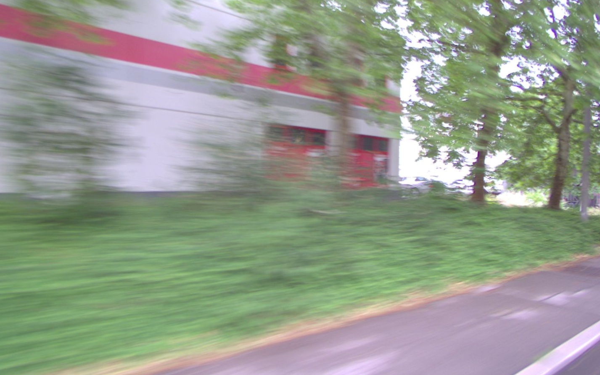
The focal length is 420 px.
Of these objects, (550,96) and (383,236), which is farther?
(550,96)

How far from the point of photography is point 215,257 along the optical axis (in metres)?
4.60

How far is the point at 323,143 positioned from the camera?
8.46 meters

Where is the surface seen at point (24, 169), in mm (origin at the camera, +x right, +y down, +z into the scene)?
(-3349, -211, 4948)

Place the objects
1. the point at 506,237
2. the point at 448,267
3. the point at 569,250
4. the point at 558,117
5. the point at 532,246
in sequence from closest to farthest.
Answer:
the point at 448,267 < the point at 506,237 < the point at 532,246 < the point at 569,250 < the point at 558,117

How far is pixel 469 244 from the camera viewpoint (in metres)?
7.97

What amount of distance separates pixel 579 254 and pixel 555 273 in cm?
366

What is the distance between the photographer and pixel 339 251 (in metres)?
5.48

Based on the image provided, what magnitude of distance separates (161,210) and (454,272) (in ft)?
16.0

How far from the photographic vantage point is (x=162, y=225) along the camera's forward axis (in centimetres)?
508

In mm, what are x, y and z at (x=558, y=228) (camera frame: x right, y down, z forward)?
(6833, 1047, 11311)

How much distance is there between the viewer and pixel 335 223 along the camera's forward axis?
655 centimetres

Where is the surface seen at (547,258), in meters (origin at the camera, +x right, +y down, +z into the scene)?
(5.66, 1.58, 9.73)

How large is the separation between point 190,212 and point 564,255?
353 inches

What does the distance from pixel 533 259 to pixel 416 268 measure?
394 centimetres

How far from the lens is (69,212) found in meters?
5.66

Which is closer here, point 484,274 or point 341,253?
point 341,253

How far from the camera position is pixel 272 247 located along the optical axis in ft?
15.4

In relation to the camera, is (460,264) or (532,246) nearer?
(460,264)

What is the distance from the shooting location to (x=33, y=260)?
160 inches

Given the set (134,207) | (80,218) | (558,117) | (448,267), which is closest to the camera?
(80,218)

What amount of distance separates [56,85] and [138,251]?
112 inches

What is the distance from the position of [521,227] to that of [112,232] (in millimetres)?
9636
